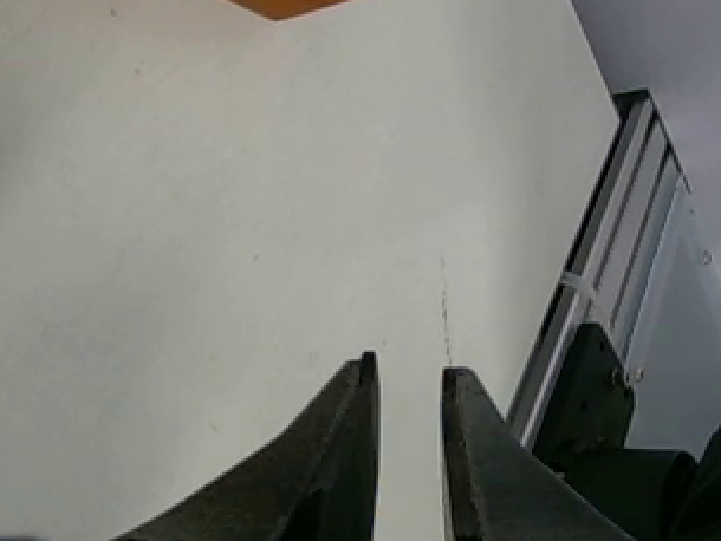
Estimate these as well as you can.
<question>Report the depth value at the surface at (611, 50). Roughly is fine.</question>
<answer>It's about 58 cm away.</answer>
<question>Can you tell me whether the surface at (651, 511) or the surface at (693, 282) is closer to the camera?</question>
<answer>The closer one is the surface at (651, 511).</answer>
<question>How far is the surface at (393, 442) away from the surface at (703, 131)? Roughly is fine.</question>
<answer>The distance is about 36 cm.</answer>
